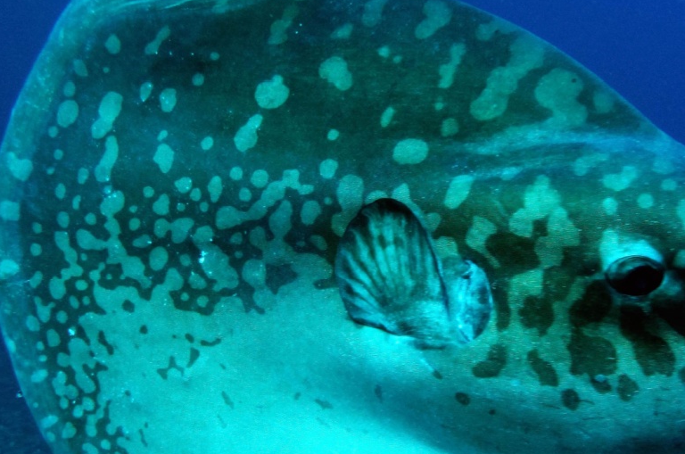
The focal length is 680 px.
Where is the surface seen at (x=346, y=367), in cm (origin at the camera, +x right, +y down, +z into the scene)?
(1, 30, 144)

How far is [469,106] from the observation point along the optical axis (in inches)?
56.1

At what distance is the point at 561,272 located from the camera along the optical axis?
1280 millimetres

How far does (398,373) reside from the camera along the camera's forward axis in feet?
4.53

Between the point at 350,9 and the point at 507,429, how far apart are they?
0.98 m

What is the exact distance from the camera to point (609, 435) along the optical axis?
122cm

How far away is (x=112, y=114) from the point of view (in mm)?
1785

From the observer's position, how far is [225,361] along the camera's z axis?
157 cm

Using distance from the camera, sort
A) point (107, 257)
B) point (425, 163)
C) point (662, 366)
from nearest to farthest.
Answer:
point (662, 366) → point (425, 163) → point (107, 257)

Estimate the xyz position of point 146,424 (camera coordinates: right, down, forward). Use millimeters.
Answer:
(-448, 464, 1648)

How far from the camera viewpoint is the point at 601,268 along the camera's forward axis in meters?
1.25

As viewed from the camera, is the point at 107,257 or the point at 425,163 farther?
the point at 107,257

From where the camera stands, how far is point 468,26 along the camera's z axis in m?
1.48

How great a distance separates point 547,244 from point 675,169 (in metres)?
0.29

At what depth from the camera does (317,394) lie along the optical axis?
147cm

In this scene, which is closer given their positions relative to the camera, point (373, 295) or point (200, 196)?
point (373, 295)

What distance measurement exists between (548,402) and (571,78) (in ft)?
2.20

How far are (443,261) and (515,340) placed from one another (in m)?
0.22

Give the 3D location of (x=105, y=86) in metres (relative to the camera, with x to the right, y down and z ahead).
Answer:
(-0.57, -0.34, 1.81)

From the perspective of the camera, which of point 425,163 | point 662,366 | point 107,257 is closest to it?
point 662,366

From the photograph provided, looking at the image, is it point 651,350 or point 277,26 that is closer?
point 651,350

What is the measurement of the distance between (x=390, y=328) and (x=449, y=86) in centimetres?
52

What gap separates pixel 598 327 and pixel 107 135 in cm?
125
